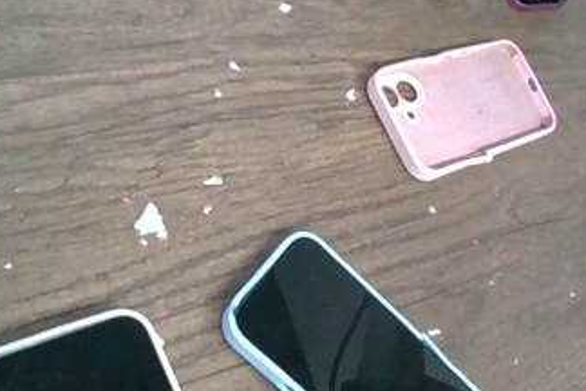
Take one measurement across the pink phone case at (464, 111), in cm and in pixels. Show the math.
True span ≈ 8.2 cm
Edge pixels: (438, 54), (487, 161)
Span in the image = √((487 − 438)² + (161 − 54)²) = 118 px
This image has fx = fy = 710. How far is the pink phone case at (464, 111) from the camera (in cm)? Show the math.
Distance = focal length × true span ÷ span in the image = 710 × 8.2 ÷ 118 = 49.3 cm
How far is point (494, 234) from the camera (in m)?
0.455
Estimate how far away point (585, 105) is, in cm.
56.0
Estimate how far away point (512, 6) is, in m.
0.557
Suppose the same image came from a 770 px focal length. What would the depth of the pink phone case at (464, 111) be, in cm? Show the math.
Distance = focal length × true span ÷ span in the image = 770 × 8.2 ÷ 118 = 53.5 cm
